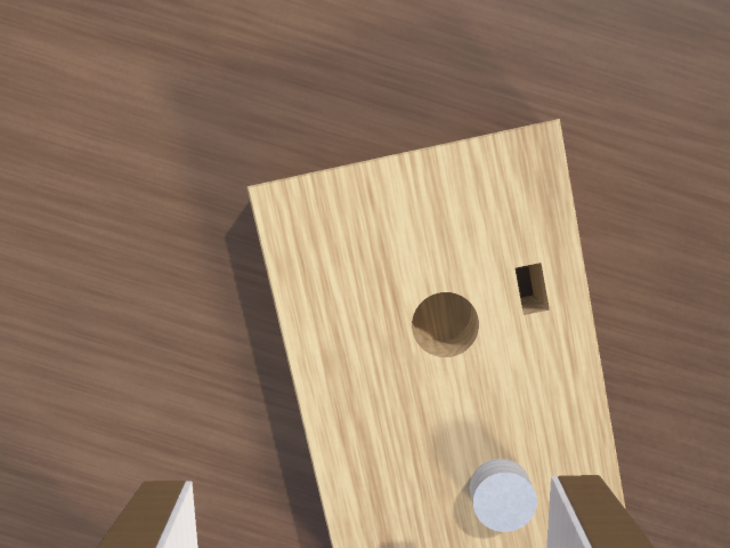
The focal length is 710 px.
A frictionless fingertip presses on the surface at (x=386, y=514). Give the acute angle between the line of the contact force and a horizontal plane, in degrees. 90
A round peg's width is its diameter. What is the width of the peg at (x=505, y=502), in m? 0.016
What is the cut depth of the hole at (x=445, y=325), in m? 0.018
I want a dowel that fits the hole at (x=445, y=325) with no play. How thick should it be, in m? 0.017
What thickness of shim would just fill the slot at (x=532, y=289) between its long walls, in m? 0.007
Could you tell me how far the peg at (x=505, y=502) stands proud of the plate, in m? 0.008
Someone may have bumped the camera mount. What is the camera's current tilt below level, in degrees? 81
